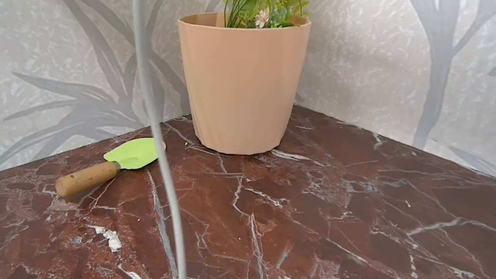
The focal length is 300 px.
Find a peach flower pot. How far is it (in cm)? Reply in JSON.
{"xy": [243, 81], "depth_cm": 40.7}
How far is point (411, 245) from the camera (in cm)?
32.1
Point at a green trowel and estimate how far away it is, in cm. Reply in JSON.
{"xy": [116, 166], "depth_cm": 42.2}
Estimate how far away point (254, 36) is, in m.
0.38
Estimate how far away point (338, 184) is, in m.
0.41
